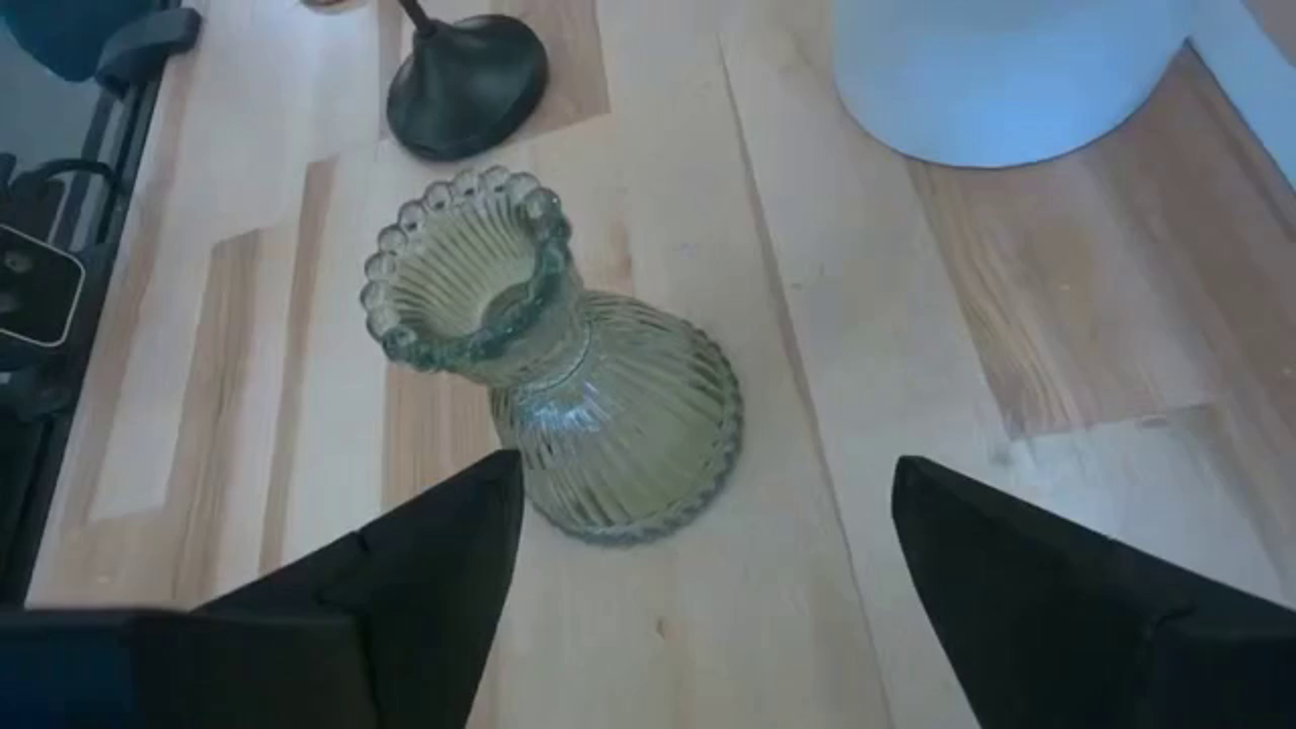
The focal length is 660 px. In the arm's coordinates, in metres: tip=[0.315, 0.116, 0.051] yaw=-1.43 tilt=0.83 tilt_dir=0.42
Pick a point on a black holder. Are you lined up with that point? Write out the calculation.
Black holder: at (466, 92)
Spot straight below the gripper: (766, 546)
Gap right in the picture ≈ -0.097 m
Gap up in the picture ≈ 0.166 m
Picture right, in the arm's axes = (cos(yaw), sin(yaw)) = (cos(-1.43), sin(-1.43)) = (0.140, -0.990)
Picture up, in the arm's axes = (-sin(yaw), cos(yaw)) = (0.990, 0.140)
Move = gap right · picture right + gap up · picture up = -0.097 · (0.140, -0.990) + 0.166 · (0.990, 0.140) = (0.151, 0.119) m
New position = tip + move = (0.315, 0.116) + (0.151, 0.119) = (0.466, 0.235) m
Length of the move = √(0.151² + 0.119²) = 0.192 m
Lined up (within 0.02 m)? 0.192 ≥ 0.02, so no
